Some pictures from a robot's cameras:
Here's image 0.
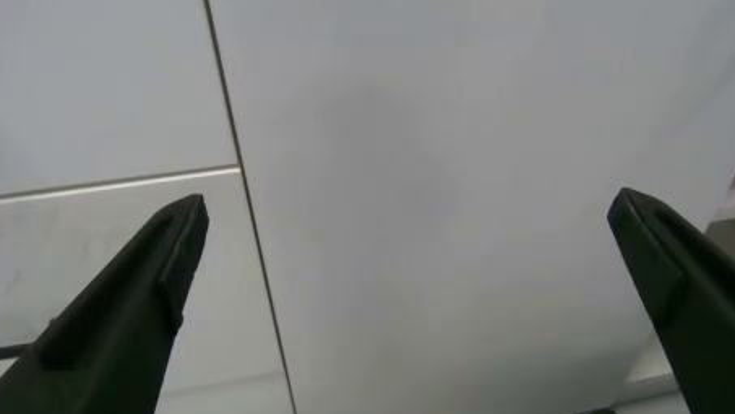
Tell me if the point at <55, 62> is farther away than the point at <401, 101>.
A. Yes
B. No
B. No

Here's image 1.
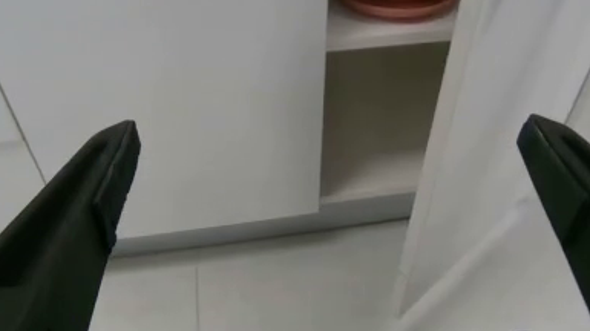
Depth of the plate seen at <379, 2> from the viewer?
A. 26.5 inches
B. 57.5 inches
A. 26.5 inches

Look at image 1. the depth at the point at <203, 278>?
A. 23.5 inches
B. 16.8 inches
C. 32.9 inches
C. 32.9 inches

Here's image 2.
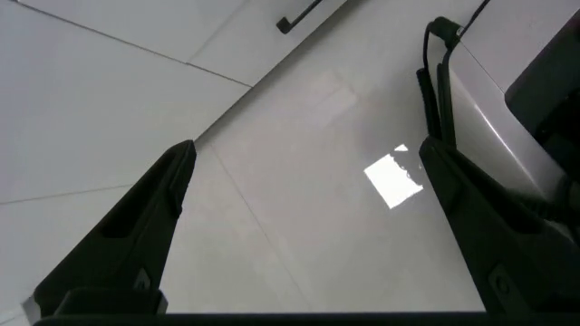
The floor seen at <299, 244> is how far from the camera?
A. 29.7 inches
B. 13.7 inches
A. 29.7 inches

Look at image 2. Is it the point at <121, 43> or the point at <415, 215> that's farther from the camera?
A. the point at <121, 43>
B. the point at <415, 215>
B. the point at <415, 215>

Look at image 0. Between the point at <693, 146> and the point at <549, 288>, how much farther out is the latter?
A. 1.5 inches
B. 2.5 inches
B. 2.5 inches

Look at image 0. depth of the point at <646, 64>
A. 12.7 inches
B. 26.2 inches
A. 12.7 inches

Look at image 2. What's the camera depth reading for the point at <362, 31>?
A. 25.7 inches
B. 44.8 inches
A. 25.7 inches

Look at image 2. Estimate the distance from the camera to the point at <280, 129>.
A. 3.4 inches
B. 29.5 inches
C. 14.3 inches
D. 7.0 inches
B. 29.5 inches

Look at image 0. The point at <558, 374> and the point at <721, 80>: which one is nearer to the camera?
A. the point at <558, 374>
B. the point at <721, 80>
B. the point at <721, 80>

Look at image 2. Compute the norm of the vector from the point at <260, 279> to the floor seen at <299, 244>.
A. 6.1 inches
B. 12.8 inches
A. 6.1 inches

